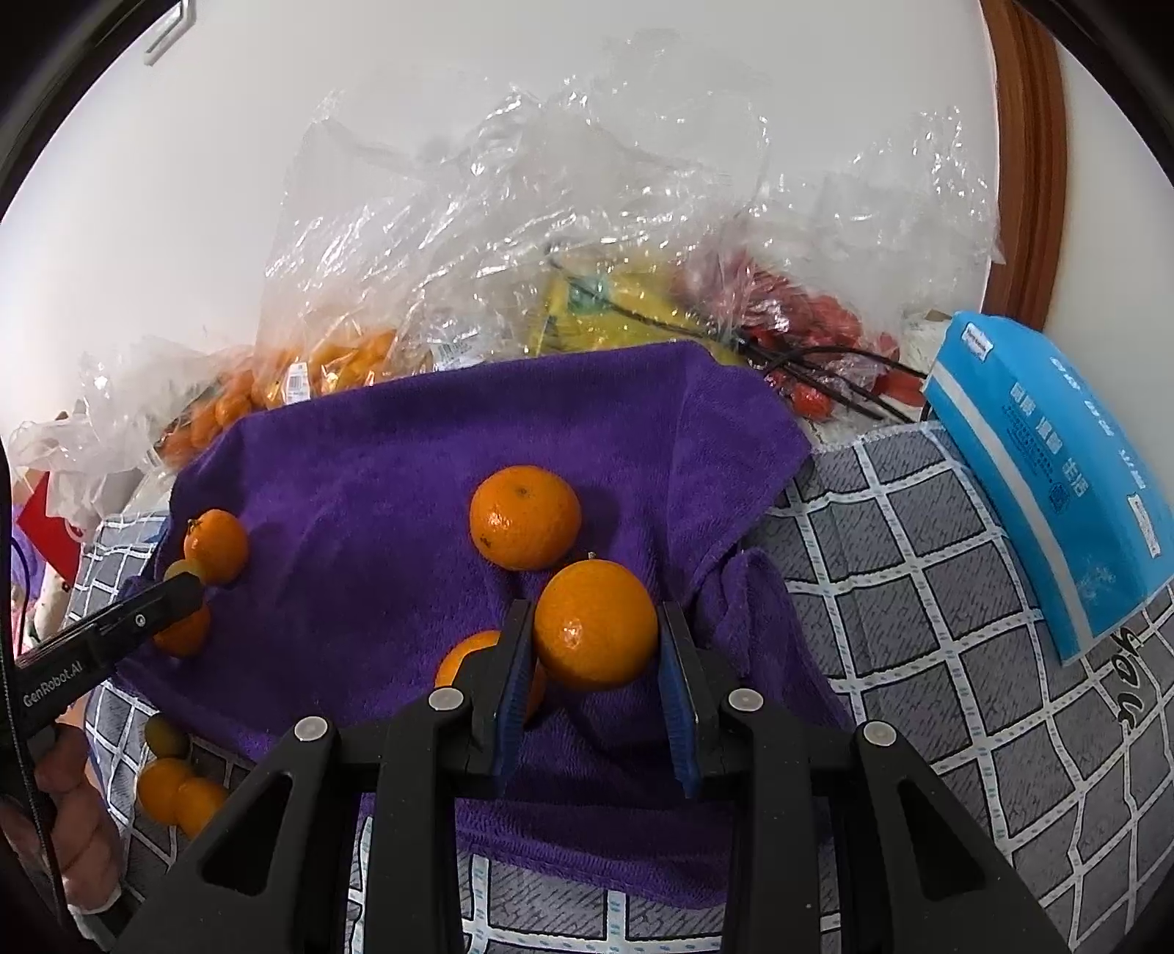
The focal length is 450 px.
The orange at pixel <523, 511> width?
0.041 metres
